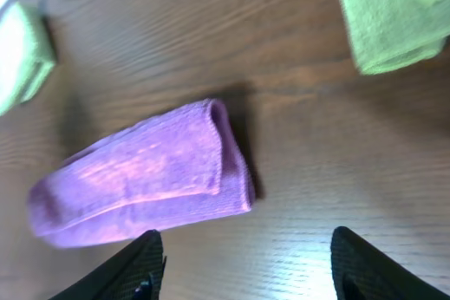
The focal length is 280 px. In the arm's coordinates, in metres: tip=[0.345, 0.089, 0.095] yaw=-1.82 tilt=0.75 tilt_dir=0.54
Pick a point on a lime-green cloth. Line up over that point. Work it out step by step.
Lime-green cloth: at (401, 23)
Where the gripper would land: (333, 211)
Error right in the picture ≈ 0.045 m
Error up in the picture ≈ 0.103 m
Picture right, in the arm's axes = (cos(yaw), sin(yaw)) = (cos(-1.82), sin(-1.82)) = (-0.247, -0.969)
Picture up, in the arm's axes = (-sin(yaw), cos(yaw)) = (0.969, -0.247)
Move = error right × picture right + error up × picture up = 0.045 × (-0.247, -0.969) + 0.103 × (0.969, -0.247) = (0.089, -0.069) m
New position = tip + move = (0.345, 0.089) + (0.089, -0.069) = (0.434, 0.020) m
Distance to move = √(0.089² + (-0.069)²) = 0.113 m
Already lined up (within 0.02 m)? 0.113 ≥ 0.02, so no
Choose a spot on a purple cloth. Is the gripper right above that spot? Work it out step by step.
Purple cloth: at (159, 179)
Where the gripper would land: (333, 211)
Error right in the picture ≈ -0.150 m
Error up in the picture ≈ 0.018 m
Picture right, in the arm's axes = (cos(yaw), sin(yaw)) = (cos(-1.82), sin(-1.82)) = (-0.247, -0.969)
Picture up, in the arm's axes = (-sin(yaw), cos(yaw)) = (0.969, -0.247)
Move = error right × picture right + error up × picture up = -0.150 × (-0.247, -0.969) + 0.018 × (0.969, -0.247) = (0.054, 0.141) m
New position = tip + move = (0.345, 0.089) + (0.054, 0.141) = (0.399, 0.230) m
Distance to move = √(0.054² + 0.141²) = 0.151 m
Lined up (within 0.02 m)? 0.151 ≥ 0.02, so no
